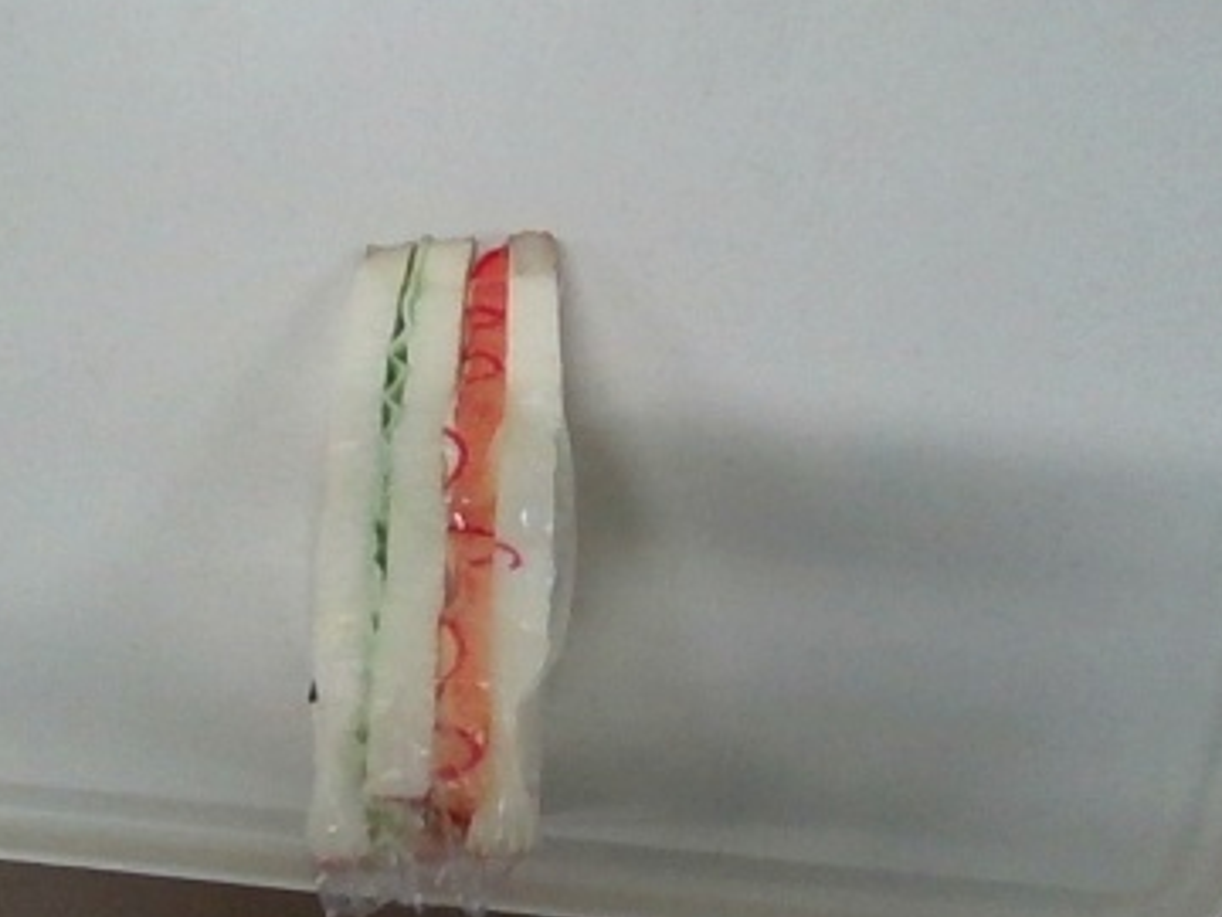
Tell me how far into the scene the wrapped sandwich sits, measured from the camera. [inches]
11.2 inches
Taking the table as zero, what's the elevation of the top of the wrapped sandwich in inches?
2.4 inches
